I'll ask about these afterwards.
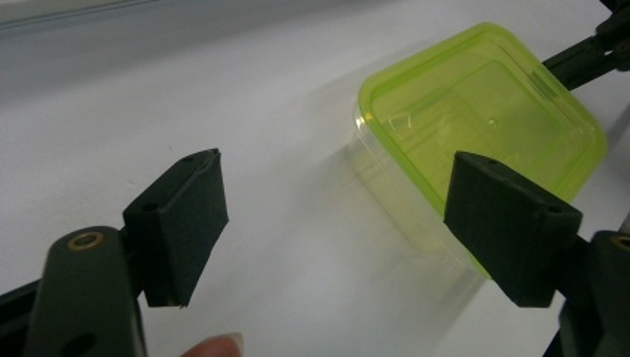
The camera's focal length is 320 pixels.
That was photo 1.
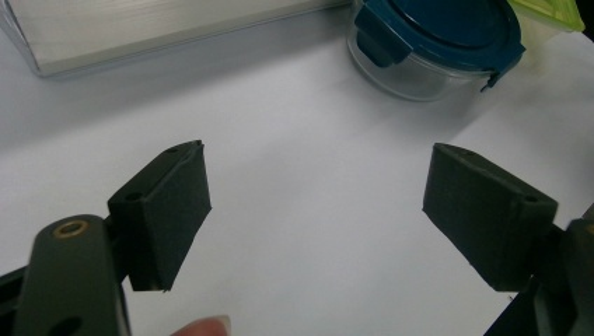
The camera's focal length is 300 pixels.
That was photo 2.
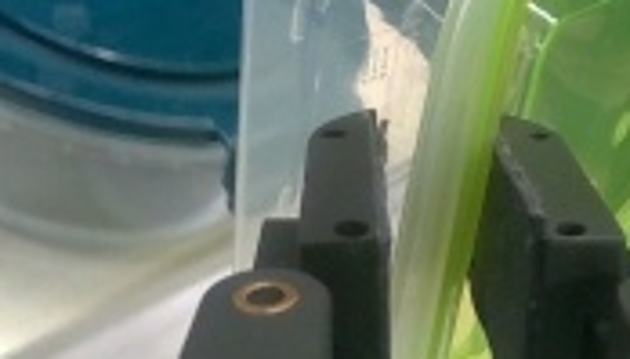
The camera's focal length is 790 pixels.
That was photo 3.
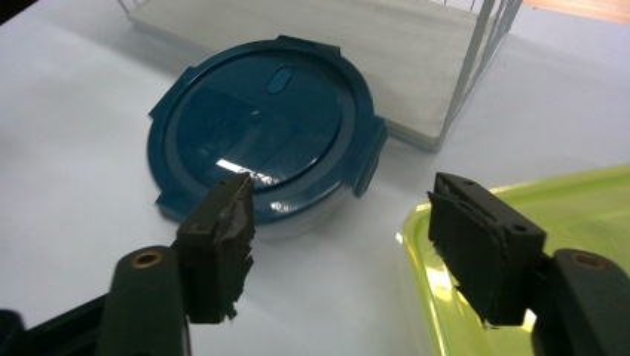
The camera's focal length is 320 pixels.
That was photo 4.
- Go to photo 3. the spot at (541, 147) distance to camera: 10.2 cm
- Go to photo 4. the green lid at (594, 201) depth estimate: 21.0 cm
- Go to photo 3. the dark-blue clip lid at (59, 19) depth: 20.2 cm
